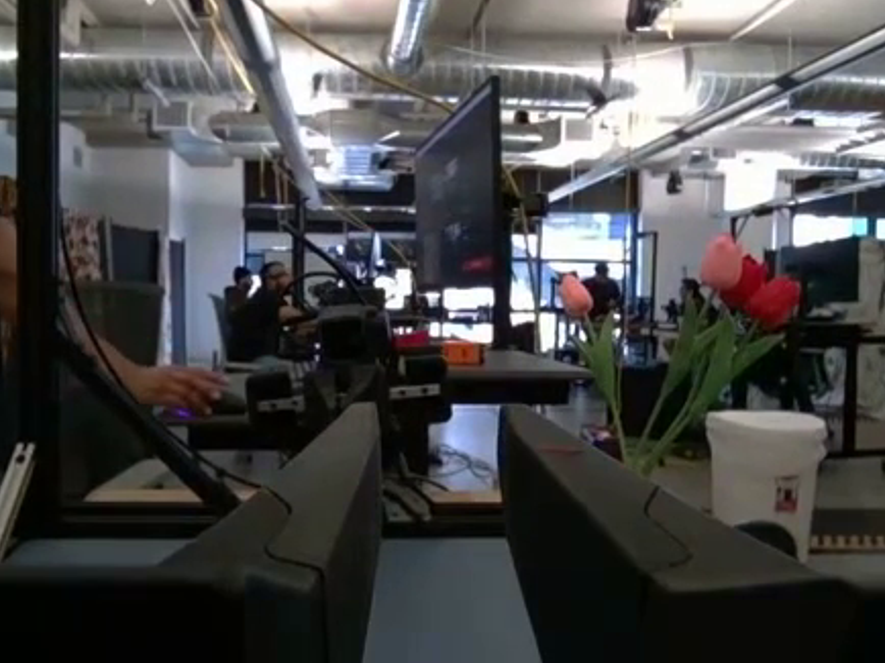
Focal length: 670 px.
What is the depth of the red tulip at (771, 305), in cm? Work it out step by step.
Physical size ~ 4.6 cm
Edges: (757, 320), (794, 282)
Apparent size = sqrt((794 - 757)**2 + (320 - 282)**2) = 53 px
Distance from the camera = focal length * physical size / apparent size = 670 * 4.6 / 53 = 58.2 cm
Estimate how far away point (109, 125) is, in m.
5.711
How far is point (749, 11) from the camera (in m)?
4.249
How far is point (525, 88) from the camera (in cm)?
486.9
